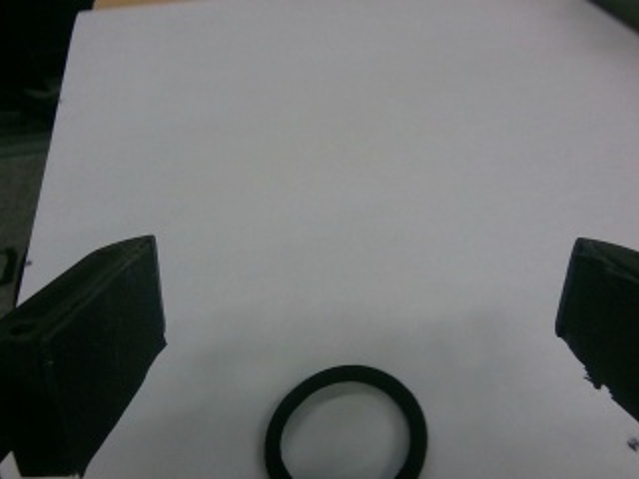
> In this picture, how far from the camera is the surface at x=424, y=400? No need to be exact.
0.15m
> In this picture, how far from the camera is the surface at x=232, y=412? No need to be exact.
0.15m
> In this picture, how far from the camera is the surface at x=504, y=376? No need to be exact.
0.16m
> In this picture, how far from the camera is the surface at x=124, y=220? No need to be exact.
0.21m
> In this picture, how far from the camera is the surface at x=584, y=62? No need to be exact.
0.29m
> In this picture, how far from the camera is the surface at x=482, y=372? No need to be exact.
0.16m
